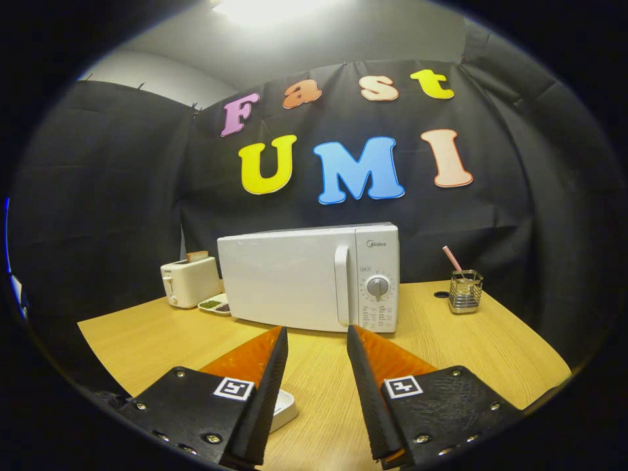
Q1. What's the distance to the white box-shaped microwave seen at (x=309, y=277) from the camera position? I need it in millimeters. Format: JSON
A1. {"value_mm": 404}

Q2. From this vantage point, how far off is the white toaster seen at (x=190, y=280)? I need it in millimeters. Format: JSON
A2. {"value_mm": 596}

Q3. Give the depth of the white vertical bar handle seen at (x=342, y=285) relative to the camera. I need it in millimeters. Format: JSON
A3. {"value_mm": 363}

